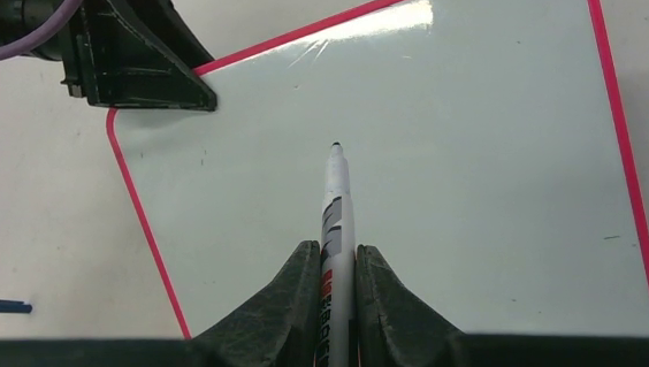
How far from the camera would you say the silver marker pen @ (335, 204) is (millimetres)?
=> approx. 154 millimetres
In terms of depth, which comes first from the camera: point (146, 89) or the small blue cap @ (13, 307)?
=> point (146, 89)
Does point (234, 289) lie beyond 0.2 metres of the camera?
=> yes
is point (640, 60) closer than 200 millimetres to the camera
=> no
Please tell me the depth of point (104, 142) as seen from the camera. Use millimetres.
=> approx. 620 millimetres
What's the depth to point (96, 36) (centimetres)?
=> approx. 34.4 centimetres
